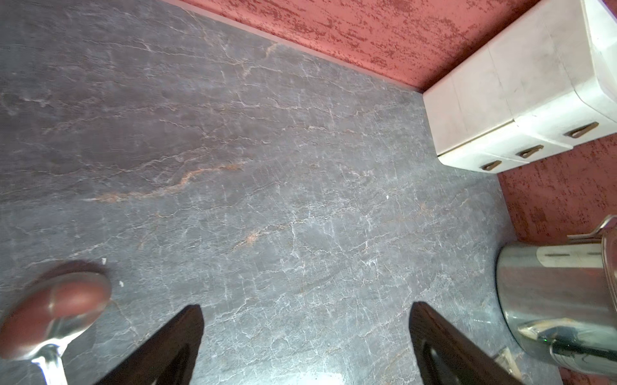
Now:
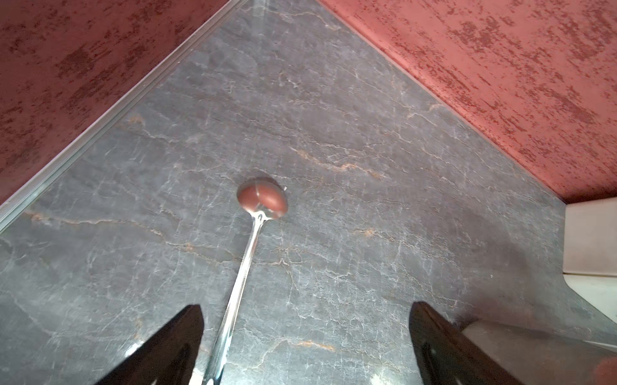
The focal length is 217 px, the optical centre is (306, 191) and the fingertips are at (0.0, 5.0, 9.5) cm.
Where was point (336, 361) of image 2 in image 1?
out of view
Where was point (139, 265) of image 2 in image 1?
out of view
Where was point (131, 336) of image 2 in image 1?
out of view
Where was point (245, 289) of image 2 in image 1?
out of view
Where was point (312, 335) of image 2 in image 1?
out of view
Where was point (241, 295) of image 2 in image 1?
out of view
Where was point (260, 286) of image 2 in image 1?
out of view
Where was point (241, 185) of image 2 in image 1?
[10, 309]
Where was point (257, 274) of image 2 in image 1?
out of view
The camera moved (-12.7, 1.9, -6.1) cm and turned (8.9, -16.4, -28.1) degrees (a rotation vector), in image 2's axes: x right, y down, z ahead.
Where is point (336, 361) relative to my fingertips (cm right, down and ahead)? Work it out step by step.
In image 1: out of view, so can't triangulate
Estimated depth ~ 29.9 cm
Right of the camera ~ 4.3 cm
Down from the camera ~ 22.1 cm
From the fingertips = (right, down, depth) - fingertips = (4.3, 22.1, 29.9) - (0.0, 5.0, 9.5) = (4.3, 17.1, 20.4) cm
Between the fingers? no
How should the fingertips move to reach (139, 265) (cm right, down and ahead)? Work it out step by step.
In image 1: out of view, so can't triangulate
Estimated depth ~ 26.1 cm
Right of the camera ~ -20.0 cm
Down from the camera ~ 8.4 cm
From the fingertips = (right, down, depth) - fingertips = (-20.0, 8.4, 26.1) - (0.0, 5.0, 9.5) = (-20.0, 3.4, 16.6) cm
Between the fingers? no
